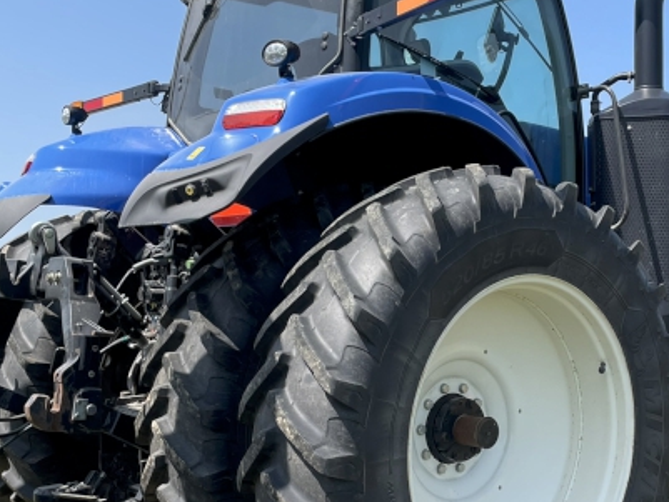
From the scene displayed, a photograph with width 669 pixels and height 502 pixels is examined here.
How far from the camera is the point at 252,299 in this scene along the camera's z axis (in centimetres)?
297

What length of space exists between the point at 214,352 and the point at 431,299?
65 cm

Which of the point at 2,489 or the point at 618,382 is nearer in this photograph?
the point at 618,382

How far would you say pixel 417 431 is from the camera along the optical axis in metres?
2.99

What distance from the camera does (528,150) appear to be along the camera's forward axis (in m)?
3.88

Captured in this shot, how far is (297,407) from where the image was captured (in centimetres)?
252

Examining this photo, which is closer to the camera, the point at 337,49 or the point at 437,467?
the point at 437,467

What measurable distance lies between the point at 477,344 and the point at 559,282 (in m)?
0.36

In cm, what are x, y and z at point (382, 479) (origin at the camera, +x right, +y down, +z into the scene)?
(13, 60, 251)

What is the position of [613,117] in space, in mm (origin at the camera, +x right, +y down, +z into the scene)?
(1271, -612, 4330)

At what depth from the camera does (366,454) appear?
2479mm

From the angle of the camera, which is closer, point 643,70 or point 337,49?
point 337,49

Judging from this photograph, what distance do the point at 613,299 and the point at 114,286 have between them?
75.7 inches

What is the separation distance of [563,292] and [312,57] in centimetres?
134

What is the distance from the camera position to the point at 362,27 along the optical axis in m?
3.51

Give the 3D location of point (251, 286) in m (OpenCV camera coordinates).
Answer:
(-0.25, 0.11, 3.00)

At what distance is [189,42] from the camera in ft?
14.7

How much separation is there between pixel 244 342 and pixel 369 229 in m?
0.52

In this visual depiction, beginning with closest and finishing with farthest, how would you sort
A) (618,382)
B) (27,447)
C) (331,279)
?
(331,279) < (618,382) < (27,447)

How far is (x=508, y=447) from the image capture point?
3.25 metres

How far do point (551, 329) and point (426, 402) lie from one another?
58 centimetres

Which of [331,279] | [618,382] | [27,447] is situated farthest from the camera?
[27,447]

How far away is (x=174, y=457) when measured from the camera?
2.67 m
